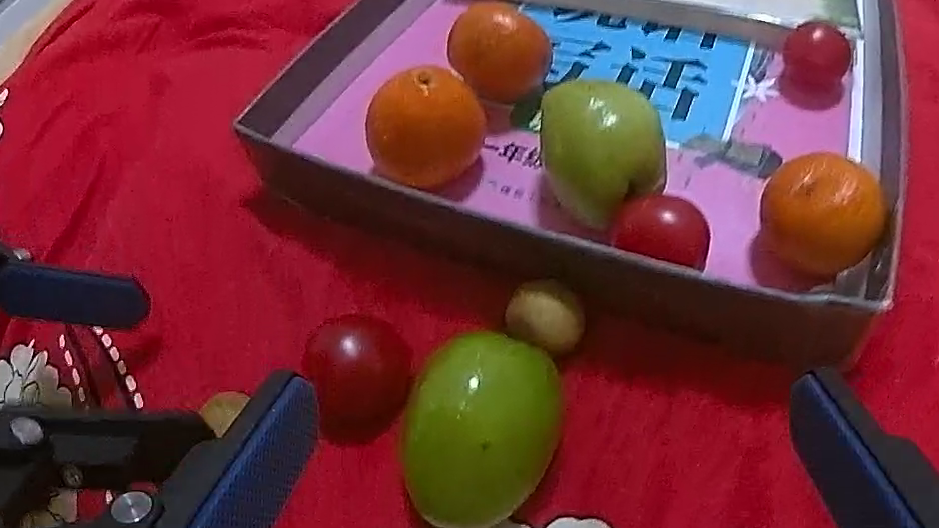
- width of the orange at (422, 122) less than 0.023 m? Return a boolean.
- False
- Which side of the image would the green fruit at (484, 411) move toward on its way to the tomato at (656, 226), the left or the right?
- Right.
- Which direction in the image, down or up, should the tomato at (656, 226) be moved toward the orange at (422, 122)?
- Up.
- Please say whether the orange at (422, 122) appears left or right of the tomato at (656, 226) in the photo.
- Left.
